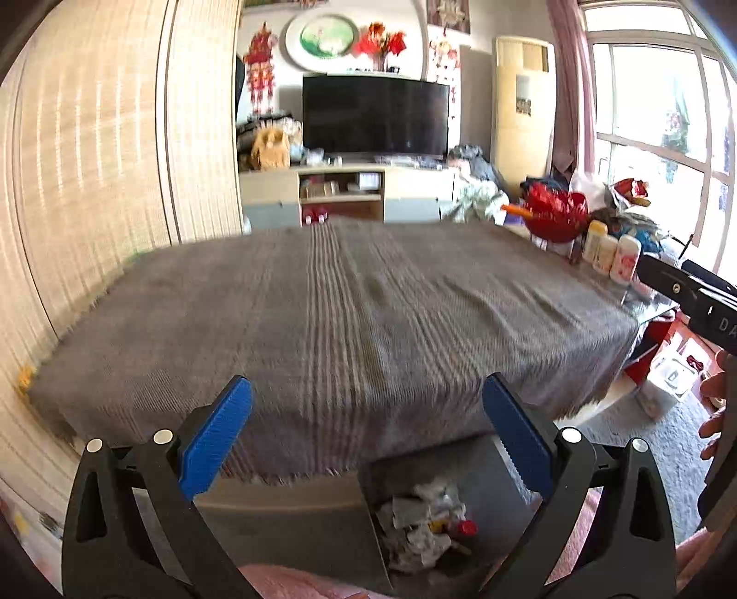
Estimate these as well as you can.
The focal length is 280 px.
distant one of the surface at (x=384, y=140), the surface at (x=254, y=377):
surface at (x=384, y=140)
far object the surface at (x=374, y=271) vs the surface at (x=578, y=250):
surface at (x=578, y=250)
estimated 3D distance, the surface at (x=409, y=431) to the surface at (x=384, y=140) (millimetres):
1973
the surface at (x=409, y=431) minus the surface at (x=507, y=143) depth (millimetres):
-1411
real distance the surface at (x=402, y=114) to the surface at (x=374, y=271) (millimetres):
1814
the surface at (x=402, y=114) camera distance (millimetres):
1724
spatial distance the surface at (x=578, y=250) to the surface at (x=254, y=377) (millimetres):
775
